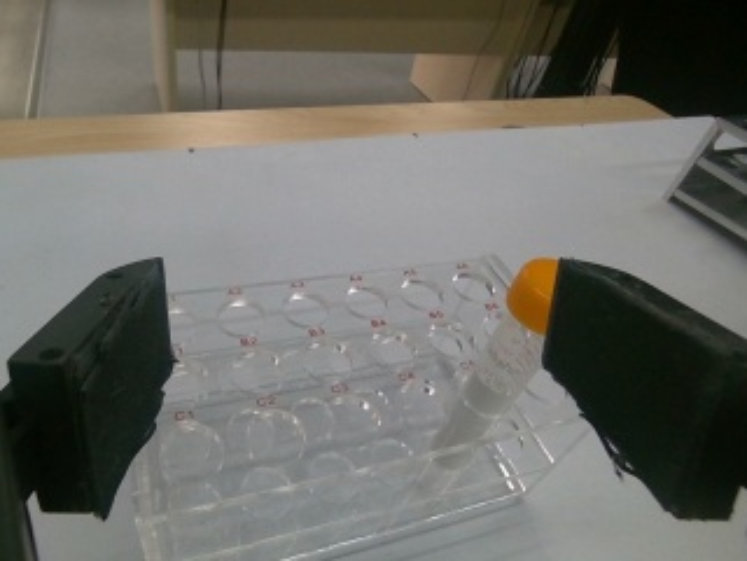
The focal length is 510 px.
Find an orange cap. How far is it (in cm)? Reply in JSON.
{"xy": [531, 291], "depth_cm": 13.1}
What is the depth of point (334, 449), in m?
0.15
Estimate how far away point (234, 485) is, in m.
0.14
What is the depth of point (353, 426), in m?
0.15
